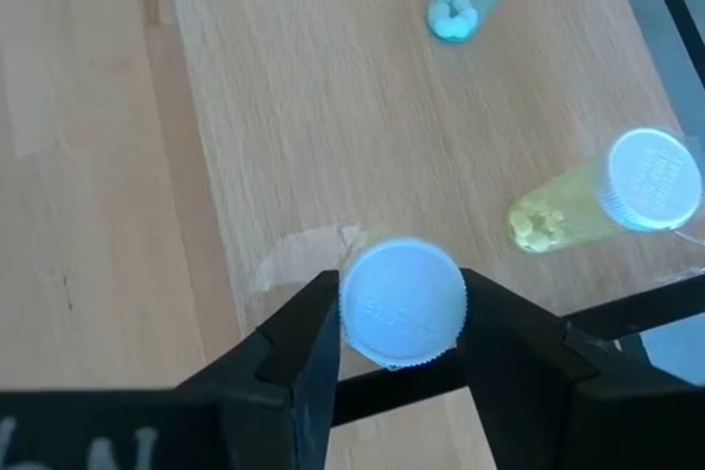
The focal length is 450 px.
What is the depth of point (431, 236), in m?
0.167
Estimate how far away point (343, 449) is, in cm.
28.2
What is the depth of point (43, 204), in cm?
29.2
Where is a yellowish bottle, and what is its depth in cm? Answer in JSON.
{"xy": [633, 191], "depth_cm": 11.3}
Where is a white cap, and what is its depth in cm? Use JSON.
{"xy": [403, 290], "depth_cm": 9.0}
